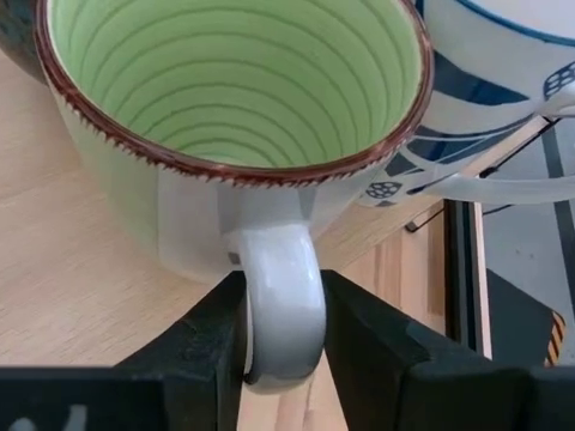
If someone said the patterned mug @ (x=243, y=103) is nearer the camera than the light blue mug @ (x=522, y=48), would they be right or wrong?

Wrong

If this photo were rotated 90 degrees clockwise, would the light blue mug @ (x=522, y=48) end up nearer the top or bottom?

Bottom

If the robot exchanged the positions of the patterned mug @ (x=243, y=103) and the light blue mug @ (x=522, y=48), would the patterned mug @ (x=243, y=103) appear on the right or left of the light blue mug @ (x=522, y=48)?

Right

